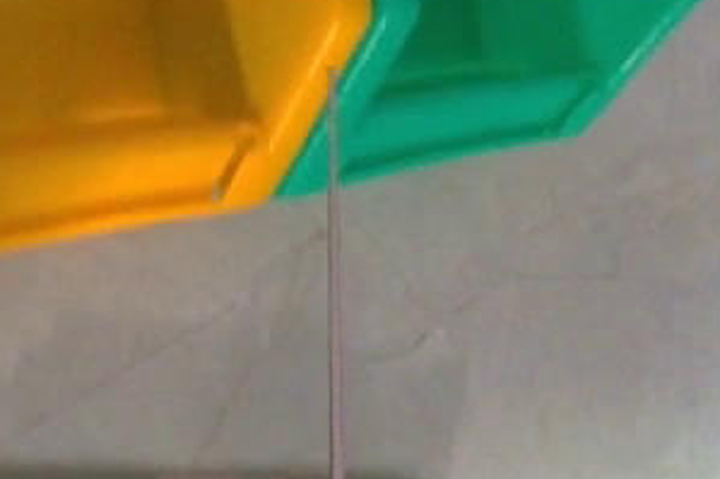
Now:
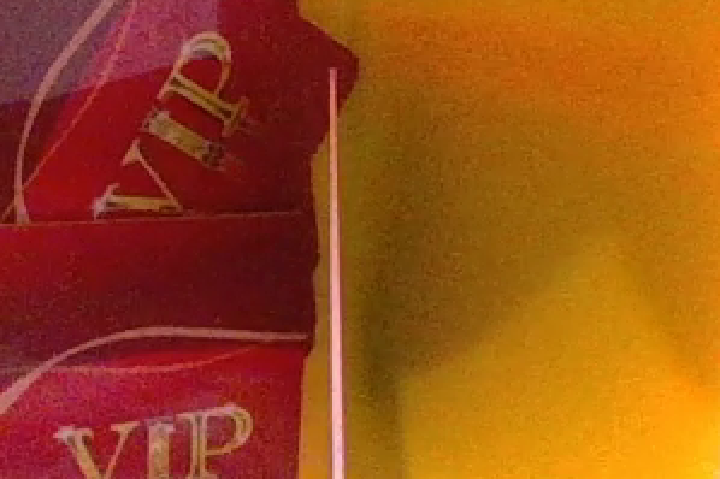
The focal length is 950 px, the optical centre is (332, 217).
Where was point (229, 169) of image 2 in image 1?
out of view
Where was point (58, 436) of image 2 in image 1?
out of view
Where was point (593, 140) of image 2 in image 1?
out of view
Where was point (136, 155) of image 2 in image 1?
out of view
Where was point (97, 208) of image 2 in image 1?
out of view
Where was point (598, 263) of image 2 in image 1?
out of view
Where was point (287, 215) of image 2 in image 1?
out of view
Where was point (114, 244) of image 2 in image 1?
out of view
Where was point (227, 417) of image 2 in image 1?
out of view
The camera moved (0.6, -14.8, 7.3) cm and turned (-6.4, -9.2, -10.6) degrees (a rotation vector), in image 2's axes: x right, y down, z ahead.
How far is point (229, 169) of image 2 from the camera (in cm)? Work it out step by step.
Match in image 1: out of view, so can't triangulate
Estimated depth ≈ 13.4 cm
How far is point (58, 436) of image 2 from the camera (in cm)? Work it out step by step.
Match in image 1: out of view, so can't triangulate
Estimated depth ≈ 13.1 cm
